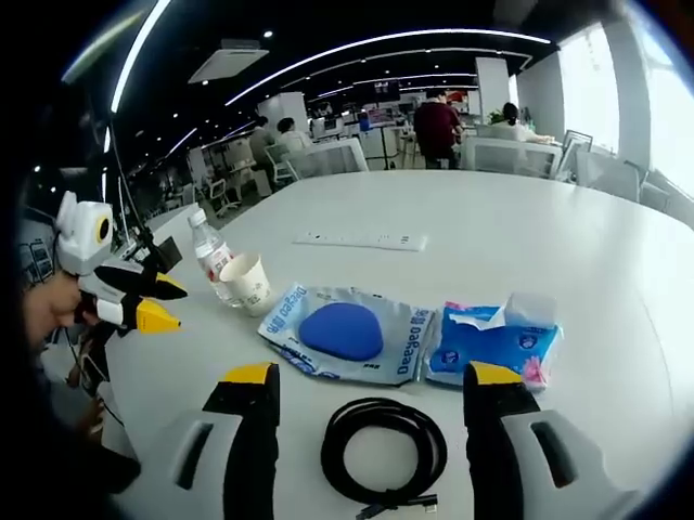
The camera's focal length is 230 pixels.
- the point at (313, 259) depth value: 0.46 metres
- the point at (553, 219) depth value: 0.46 metres
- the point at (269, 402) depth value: 0.08 metres
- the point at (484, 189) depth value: 0.67 metres
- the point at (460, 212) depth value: 0.54 metres
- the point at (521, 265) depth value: 0.35 metres
